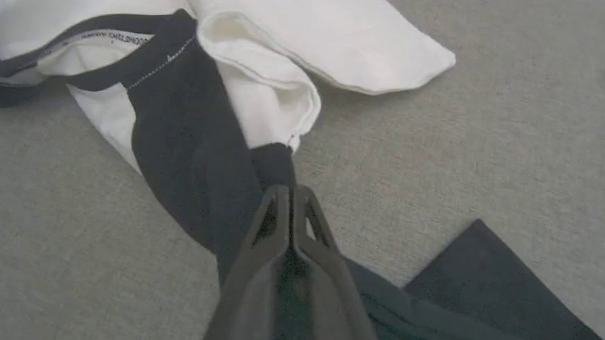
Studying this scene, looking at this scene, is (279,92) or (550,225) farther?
(550,225)

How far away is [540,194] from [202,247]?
204 millimetres

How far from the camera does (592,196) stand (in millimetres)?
219

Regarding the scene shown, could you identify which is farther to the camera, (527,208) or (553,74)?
(553,74)

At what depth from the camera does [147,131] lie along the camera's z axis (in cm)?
18.9

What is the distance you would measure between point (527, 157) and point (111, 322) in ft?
0.877

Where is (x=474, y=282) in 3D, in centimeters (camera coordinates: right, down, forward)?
(9.2, 6.0, 19.1)

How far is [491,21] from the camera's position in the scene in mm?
288

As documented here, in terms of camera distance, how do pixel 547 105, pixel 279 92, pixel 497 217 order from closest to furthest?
pixel 279 92 < pixel 497 217 < pixel 547 105

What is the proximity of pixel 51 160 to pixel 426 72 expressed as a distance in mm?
254

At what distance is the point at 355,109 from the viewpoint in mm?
234

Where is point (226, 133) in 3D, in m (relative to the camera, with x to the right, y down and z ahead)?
(-0.037, -0.018, 0.166)

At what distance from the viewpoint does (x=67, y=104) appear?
0.220 metres

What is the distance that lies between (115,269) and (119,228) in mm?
23

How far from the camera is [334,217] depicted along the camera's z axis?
0.203 m

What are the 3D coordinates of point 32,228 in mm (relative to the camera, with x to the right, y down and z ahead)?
(-161, 35, 192)

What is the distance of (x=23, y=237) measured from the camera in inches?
7.50

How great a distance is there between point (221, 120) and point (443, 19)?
21.5cm

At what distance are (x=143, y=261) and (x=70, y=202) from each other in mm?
61

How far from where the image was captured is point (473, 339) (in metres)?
0.178

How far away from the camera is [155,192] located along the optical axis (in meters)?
0.185

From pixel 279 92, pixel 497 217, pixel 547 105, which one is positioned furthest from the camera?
pixel 547 105

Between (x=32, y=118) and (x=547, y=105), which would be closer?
(x=32, y=118)
